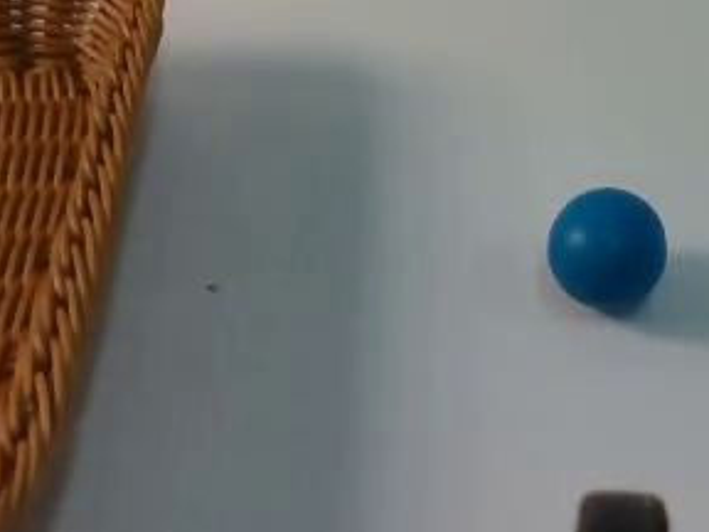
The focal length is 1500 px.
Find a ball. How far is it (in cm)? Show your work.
Position in the image: (606, 247)
Opposite edges: (554, 219), (659, 278)
Size in pixels = √((659 - 554)² + (278 - 219)²) = 120 px
Real size ≈ 4.3 cm
Depth = focal length × real size / size in pixels = 1500 × 4.3 / 120 = 53.8 cm
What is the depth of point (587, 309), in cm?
55.0
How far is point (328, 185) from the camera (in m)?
0.59
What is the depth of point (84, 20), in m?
0.60
